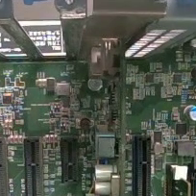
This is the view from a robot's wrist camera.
Depth estimate for the point at <172, 94>, please. (in meters) Number only.
Answer: 0.219
Is it more than 0.54 m from the camera to the point at <92, 137>? True or false?
Answer: false
I need to know: is the point at <161, 161> over 0.1 m from the camera? True or false?
Answer: true
In this picture, how far from the camera is the point at <32, 139>? (in meters) Number only.
Answer: 0.212
How far back from the lens is the point at <31, 142>? (in meters) Number only.
Answer: 0.212
